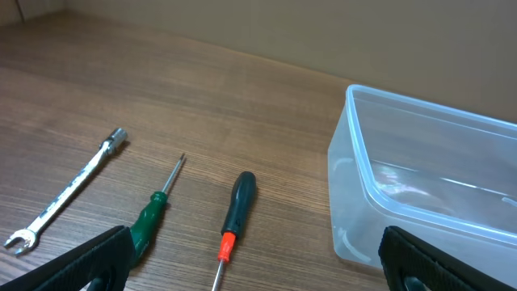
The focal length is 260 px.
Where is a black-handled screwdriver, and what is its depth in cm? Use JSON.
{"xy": [245, 186], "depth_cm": 26.9}
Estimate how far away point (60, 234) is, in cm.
21.4
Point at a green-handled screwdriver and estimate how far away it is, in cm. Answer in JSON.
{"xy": [144, 227], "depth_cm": 22.0}
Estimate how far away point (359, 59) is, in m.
0.551
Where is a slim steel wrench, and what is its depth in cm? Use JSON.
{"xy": [27, 234], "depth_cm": 20.5}
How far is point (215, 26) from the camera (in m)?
0.564
